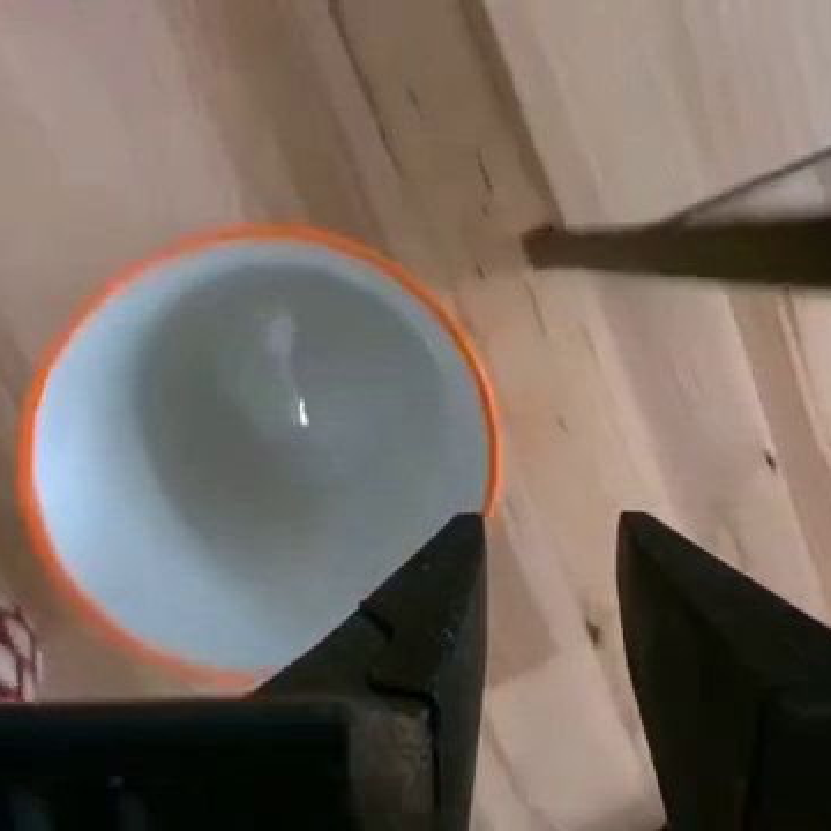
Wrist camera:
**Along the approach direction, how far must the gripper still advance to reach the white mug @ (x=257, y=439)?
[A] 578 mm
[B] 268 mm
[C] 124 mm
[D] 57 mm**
C

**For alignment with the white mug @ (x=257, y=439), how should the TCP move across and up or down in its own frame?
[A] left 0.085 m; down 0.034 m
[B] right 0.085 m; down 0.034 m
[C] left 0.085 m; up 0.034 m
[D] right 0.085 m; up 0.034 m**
A

